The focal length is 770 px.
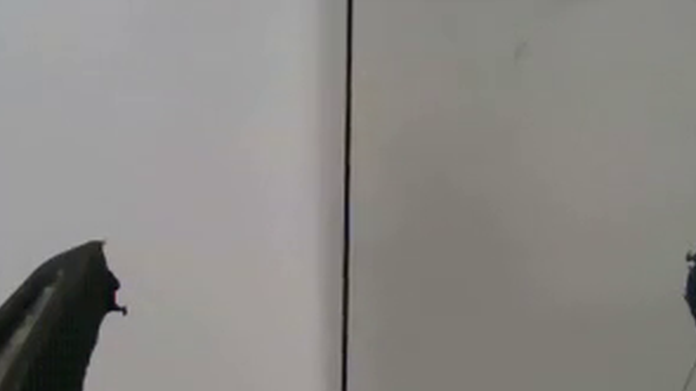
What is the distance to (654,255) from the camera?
0.45 metres

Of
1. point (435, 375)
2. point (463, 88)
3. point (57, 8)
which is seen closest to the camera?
point (463, 88)

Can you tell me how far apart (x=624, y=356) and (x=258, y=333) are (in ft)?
1.39

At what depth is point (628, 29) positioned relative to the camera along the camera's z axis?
1.239 ft

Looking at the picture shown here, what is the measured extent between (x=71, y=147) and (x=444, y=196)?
1.345 feet

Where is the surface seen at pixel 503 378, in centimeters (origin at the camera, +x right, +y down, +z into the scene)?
(10.3, 12.2, 50.3)

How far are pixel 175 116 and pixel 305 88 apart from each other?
0.12m

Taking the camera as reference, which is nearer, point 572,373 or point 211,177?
point 572,373

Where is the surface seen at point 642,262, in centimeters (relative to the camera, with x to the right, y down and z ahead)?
(17.4, 4.0, 45.6)

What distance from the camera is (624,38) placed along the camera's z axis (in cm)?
38.1

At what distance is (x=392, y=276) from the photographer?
0.45 m

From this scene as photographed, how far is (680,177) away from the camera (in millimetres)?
425

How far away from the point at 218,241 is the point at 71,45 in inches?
8.65

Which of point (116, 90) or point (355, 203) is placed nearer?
point (355, 203)

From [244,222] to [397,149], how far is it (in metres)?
0.36

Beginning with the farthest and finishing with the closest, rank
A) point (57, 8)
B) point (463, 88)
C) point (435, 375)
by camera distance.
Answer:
point (57, 8) > point (435, 375) > point (463, 88)

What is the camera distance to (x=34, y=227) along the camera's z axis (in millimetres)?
734

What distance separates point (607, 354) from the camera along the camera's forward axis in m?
0.50

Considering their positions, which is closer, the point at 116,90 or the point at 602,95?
the point at 602,95

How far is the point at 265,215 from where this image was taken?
0.74 meters

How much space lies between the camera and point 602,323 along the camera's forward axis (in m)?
0.48

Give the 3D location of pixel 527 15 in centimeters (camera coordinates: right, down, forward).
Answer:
(8.2, -8.2, 37.0)

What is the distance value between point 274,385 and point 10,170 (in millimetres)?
360
